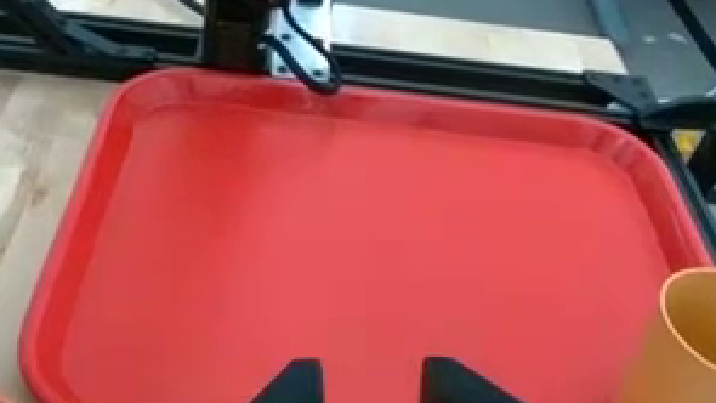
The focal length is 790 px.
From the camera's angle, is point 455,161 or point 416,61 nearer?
point 455,161

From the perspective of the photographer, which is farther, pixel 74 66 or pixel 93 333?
pixel 74 66

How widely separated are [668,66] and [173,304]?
8.148 ft

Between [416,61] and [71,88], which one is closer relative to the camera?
[71,88]

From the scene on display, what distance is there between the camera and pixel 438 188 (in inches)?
23.97

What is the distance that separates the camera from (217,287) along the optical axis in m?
0.496

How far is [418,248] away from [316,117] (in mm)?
162

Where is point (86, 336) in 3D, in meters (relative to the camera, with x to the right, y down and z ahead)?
(-0.162, 0.080, 0.450)

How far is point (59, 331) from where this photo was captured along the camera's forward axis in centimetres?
44.3

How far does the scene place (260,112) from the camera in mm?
648

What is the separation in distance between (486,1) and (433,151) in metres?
2.304

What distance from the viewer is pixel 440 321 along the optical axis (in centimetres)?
50.5

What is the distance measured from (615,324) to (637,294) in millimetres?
38

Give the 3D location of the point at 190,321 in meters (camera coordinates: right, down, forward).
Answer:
(-0.104, 0.074, 0.472)

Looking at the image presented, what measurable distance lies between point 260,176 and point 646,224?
0.967ft

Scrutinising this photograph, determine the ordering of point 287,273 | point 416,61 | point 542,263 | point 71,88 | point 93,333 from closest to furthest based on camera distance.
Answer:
point 93,333 → point 287,273 → point 542,263 → point 71,88 → point 416,61

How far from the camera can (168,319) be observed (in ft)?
1.543

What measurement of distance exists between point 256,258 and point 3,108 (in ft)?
0.827

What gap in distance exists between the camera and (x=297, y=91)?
2.136 ft

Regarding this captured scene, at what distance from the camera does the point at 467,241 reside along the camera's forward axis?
0.568 meters

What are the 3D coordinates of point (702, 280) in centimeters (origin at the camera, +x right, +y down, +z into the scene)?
(18.0, 4.2, 42.7)

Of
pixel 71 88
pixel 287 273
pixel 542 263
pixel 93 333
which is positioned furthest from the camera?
pixel 71 88

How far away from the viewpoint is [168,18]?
721 millimetres
